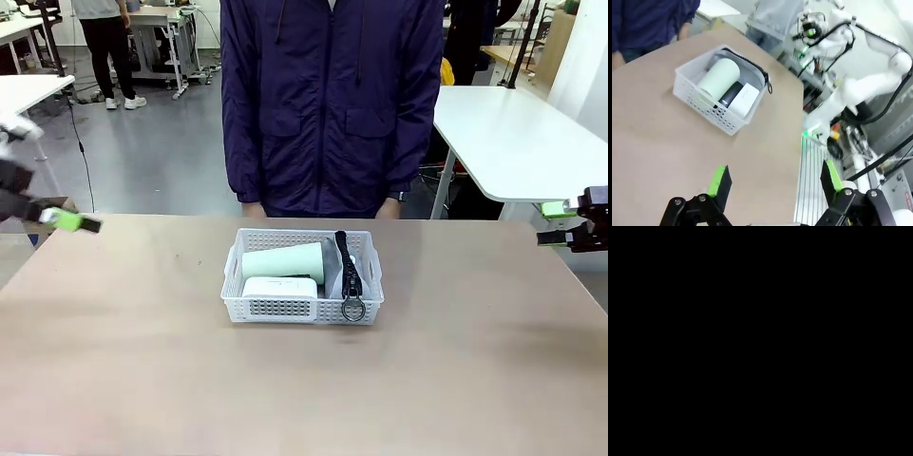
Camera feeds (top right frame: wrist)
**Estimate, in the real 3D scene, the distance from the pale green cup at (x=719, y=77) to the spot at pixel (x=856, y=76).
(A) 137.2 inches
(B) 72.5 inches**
(A) 137.2 inches

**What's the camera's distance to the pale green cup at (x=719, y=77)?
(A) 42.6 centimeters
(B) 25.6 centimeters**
(A) 42.6 centimeters

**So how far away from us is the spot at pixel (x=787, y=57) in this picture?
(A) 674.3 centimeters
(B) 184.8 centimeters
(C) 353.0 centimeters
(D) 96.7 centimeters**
(B) 184.8 centimeters

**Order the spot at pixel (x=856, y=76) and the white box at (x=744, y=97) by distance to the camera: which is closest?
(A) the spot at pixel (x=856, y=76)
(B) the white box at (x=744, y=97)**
(B) the white box at (x=744, y=97)

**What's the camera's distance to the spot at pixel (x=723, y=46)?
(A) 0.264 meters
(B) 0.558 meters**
(B) 0.558 meters

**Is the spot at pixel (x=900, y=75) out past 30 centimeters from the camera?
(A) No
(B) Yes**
(B) Yes

